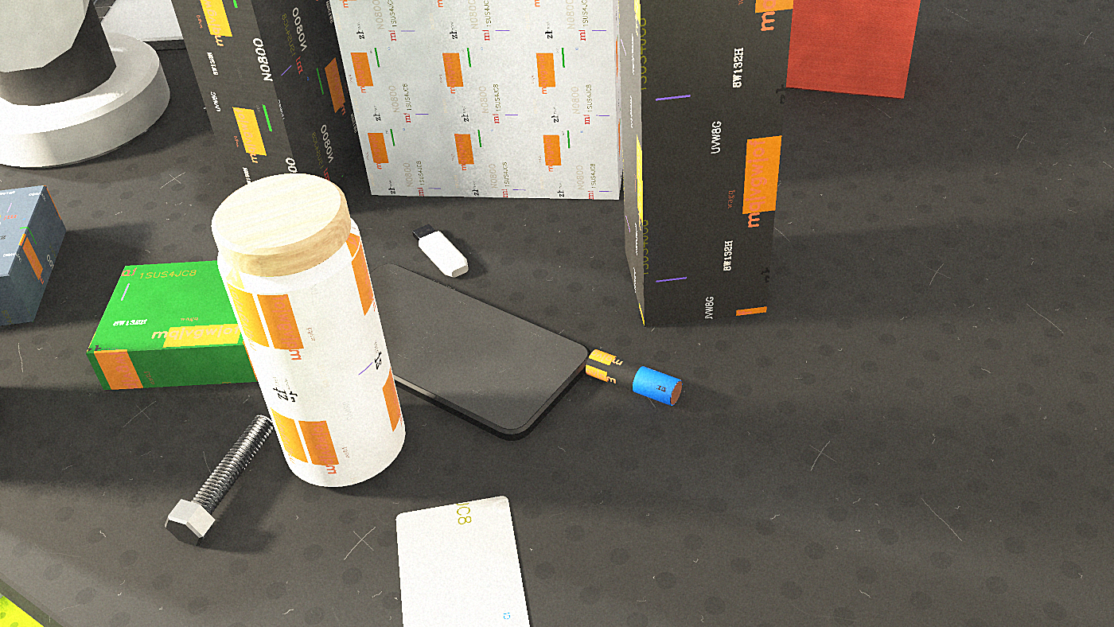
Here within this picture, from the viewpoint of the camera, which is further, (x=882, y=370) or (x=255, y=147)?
(x=255, y=147)

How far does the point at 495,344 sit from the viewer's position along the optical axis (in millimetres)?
590

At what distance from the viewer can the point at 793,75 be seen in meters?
0.774

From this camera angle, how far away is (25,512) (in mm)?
533

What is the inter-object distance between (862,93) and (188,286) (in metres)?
0.474

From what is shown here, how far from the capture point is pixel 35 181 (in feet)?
2.478

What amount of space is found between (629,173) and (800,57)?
243 mm

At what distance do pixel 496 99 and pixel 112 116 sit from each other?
0.974 ft

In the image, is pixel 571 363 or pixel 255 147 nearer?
pixel 571 363

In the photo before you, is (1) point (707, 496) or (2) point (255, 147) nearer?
(1) point (707, 496)

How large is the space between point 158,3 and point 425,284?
47.1 centimetres

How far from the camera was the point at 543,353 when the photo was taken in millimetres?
582

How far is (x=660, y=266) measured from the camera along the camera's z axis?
1.888 feet

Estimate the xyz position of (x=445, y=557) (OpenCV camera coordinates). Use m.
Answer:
(-0.051, 0.112, 0.496)

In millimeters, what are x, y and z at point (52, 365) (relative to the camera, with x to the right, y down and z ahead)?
(-286, 29, 612)

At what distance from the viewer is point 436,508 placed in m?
0.518

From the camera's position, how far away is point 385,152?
0.691m

